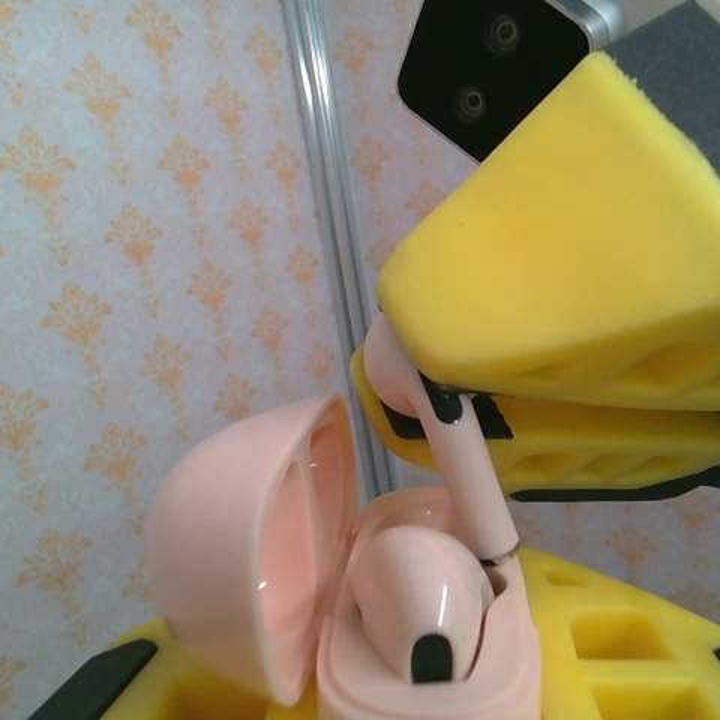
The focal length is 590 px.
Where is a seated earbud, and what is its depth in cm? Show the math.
Location: (423, 593)
Edge pixels: (396, 673), (437, 531)
Apparent size = sqrt((437 - 396)^2 + (673 - 531)^2) = 148 px
Real size ≈ 1.4 cm
Depth = focal length * real size / apparent size = 590 * 1.4 / 148 = 5.6 cm
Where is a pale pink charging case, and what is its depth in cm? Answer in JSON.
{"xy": [249, 548], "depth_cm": 5.3}
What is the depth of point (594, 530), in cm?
72.1
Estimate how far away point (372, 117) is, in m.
0.710
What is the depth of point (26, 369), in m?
0.453
